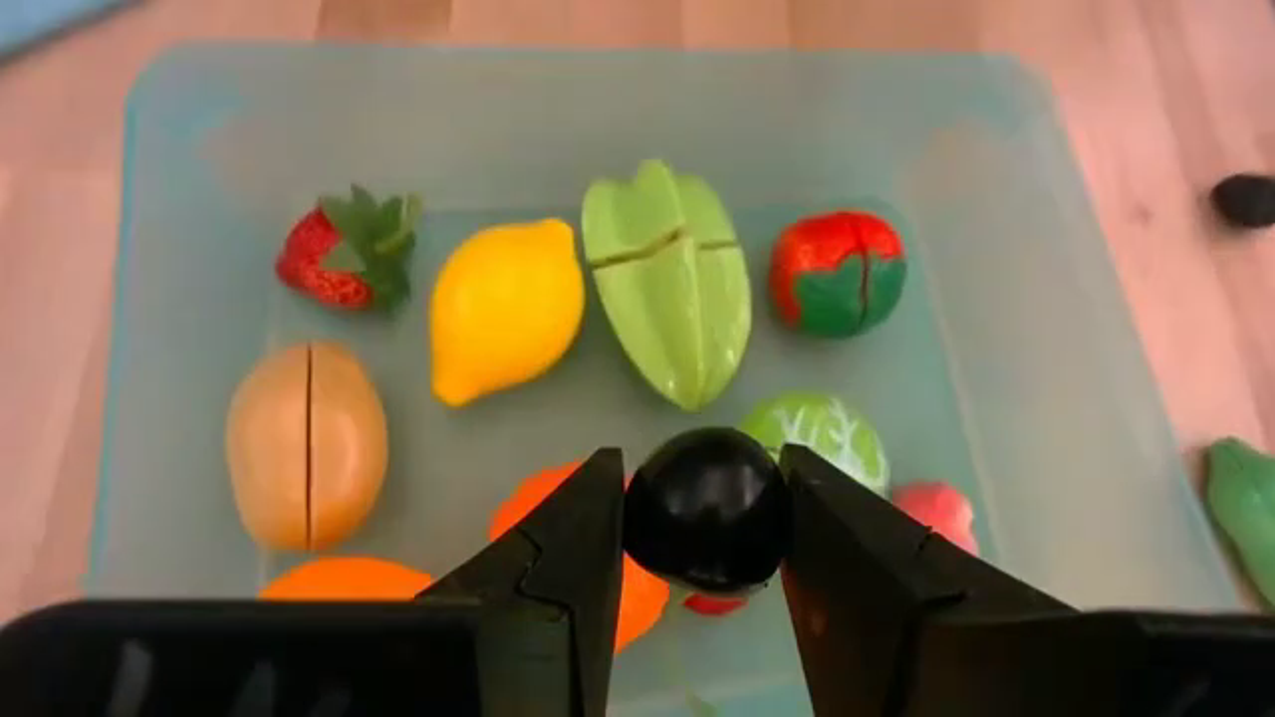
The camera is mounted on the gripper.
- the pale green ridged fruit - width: 5 cm
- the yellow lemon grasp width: 4 cm
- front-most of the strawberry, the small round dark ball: The small round dark ball
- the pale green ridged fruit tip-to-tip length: 7 cm
